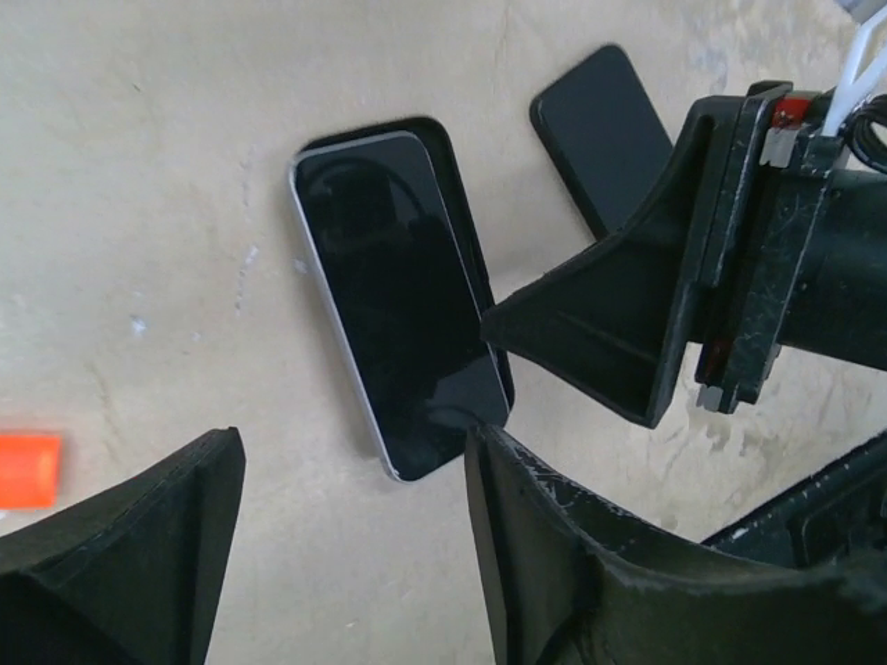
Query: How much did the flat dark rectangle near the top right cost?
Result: I can't tell its price from this photo.
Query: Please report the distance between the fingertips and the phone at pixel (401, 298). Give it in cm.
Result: Distance from the fingertips to the phone at pixel (401, 298): 13.0 centimeters.
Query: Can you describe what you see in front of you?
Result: A phone-like device with a dark, glossy screen lies on a pale, marked surface, with a flat dark rectangular object to its upper right. Black gripper parts reach in from the right and the bottom, and part of a bright orange object shows at the left edge.
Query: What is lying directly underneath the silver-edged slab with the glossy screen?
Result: A black, round-cornered piece that looks like a case or cover is under it.
